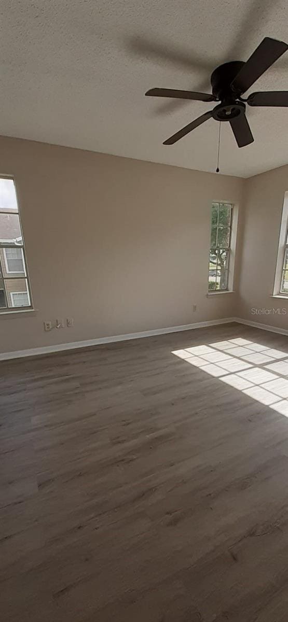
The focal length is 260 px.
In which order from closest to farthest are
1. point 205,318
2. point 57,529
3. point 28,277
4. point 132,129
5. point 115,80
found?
point 57,529
point 115,80
point 132,129
point 28,277
point 205,318

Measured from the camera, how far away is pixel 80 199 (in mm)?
3482

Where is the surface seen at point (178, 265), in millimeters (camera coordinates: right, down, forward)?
(594, -784, 4406)

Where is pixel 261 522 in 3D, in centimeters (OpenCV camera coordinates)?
(60, 109, 133)

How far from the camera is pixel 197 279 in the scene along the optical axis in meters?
4.66

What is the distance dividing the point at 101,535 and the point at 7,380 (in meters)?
2.07

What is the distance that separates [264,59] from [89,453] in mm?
2560

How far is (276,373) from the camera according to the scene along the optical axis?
295 cm

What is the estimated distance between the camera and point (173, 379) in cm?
283

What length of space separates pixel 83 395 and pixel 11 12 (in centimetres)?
273

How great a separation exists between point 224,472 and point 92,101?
3.11m

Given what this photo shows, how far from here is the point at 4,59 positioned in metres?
1.79

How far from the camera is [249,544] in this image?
4.02 ft

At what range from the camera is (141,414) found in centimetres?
223

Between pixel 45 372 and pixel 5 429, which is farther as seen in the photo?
pixel 45 372

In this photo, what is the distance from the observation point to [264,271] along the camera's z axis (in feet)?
15.1

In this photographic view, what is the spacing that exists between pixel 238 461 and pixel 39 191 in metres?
3.53

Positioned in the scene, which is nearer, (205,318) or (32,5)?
(32,5)

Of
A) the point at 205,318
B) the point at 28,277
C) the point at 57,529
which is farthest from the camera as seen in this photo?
the point at 205,318

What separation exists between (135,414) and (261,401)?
117 centimetres

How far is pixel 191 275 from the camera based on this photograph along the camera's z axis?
457 cm

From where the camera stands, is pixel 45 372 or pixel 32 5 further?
pixel 45 372

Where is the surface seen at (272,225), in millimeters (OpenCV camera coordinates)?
(2181, -1452, 4391)
